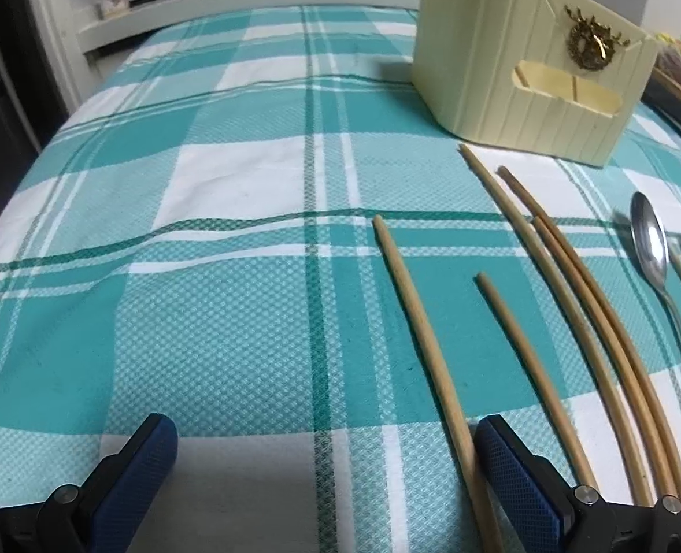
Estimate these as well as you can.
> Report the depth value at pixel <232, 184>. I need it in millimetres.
176
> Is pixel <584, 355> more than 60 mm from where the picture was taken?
Yep.
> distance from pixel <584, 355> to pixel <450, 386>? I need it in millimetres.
69
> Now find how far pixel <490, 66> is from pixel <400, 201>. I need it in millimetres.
105
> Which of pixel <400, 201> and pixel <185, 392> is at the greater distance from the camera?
pixel <400, 201>
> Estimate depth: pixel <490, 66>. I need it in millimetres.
169
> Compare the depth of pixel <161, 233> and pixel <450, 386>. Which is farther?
pixel <161, 233>
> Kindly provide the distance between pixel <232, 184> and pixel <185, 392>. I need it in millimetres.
110
